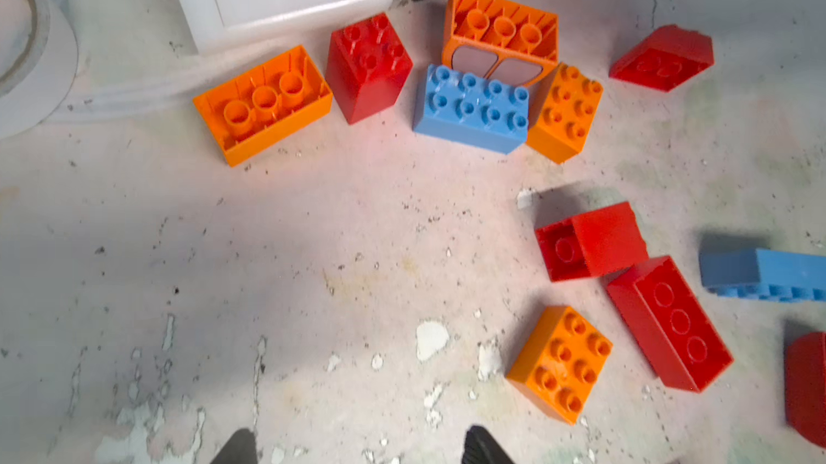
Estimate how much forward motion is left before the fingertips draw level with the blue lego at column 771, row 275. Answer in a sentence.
In the gripper's forward direction, the gap from the tips to the blue lego at column 771, row 275 measures 115 millimeters.
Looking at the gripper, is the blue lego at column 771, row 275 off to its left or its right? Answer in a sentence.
The blue lego at column 771, row 275 lies to the gripper's right.
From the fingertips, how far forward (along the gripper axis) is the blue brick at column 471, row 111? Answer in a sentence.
The blue brick at column 471, row 111 lies ahead of the gripper tips, along the gripper axis, by 152 millimeters.
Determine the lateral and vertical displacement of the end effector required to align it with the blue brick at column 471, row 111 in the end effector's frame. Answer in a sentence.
It's 64 millimeters to the right and 47 millimeters up in the gripper's frame.
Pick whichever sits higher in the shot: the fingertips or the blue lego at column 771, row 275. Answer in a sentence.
The blue lego at column 771, row 275 is higher in the shot.
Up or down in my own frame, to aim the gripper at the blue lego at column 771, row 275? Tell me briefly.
You'd move down.
